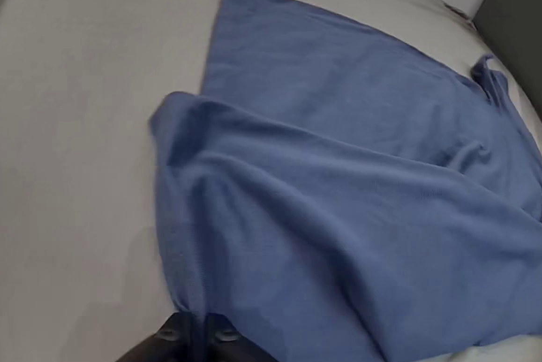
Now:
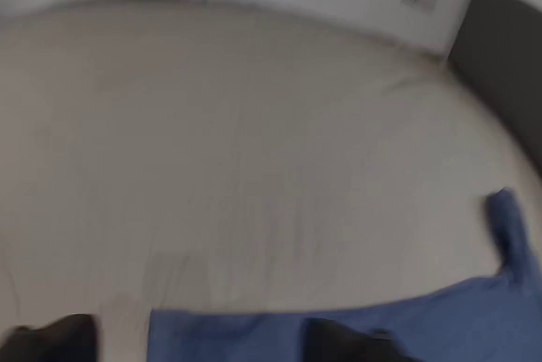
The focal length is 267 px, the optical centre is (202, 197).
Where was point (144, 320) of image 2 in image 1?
[218, 10]
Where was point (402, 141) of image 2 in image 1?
[411, 19]
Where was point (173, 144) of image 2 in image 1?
out of view
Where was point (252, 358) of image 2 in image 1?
[298, 38]
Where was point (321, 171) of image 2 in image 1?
[343, 1]
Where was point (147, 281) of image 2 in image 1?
[220, 0]
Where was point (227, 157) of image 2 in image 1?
out of view
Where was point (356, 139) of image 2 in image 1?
[372, 2]
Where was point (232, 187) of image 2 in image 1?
out of view
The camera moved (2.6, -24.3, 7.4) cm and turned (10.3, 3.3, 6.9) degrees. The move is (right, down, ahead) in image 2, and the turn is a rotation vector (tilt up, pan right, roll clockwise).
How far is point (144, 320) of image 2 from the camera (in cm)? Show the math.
Match in image 1: (218, 10)
Lens distortion: too large to triangulate
Depth: about 18.9 cm
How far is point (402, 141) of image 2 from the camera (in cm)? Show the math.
Match in image 1: (411, 19)
Lens distortion: too large to triangulate
Depth: about 35.8 cm
